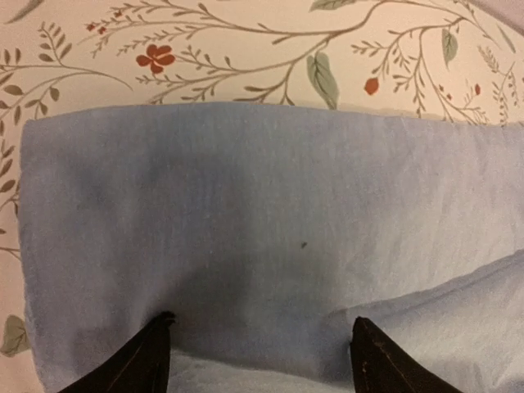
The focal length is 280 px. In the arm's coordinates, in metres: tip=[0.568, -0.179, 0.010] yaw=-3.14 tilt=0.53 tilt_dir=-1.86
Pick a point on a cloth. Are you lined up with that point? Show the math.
Cloth: pixel (259, 221)
Going straight down, the gripper lands at: (260, 332)
Gap right in the picture ≈ 0.000 m
Gap up in the picture ≈ 0.042 m
Picture right, in the arm's axes = (cos(yaw), sin(yaw)) = (cos(-3.14), sin(-3.14)) = (-1.000, -0.002)
Picture up, in the arm's axes = (-sin(yaw), cos(yaw)) = (0.002, -1.000)
Move = gap right × picture right + gap up × picture up = 0.000 × (-1.000, -0.002) + 0.042 × (0.002, -1.000) = (0.000, -0.042) m
Goal = tip + move = (0.568, -0.179) + (0.000, -0.042) = (0.568, -0.221) m
Length of the move = √(0.000² + (-0.042)²) = 0.042 m
Lined up (within 0.02 m)? 0.042 ≥ 0.02, so no
